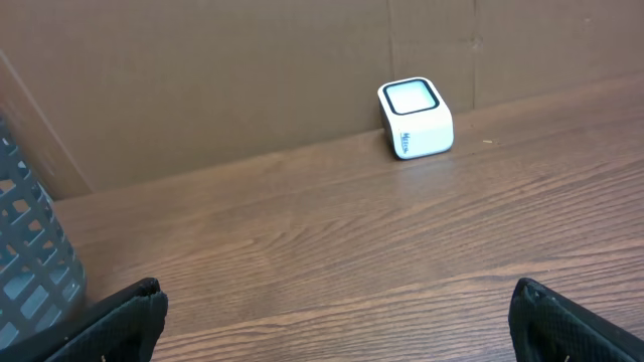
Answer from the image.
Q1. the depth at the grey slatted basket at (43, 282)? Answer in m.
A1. 0.281

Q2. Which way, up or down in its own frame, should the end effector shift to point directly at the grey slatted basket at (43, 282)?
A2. down

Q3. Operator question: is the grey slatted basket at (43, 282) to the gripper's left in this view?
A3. yes

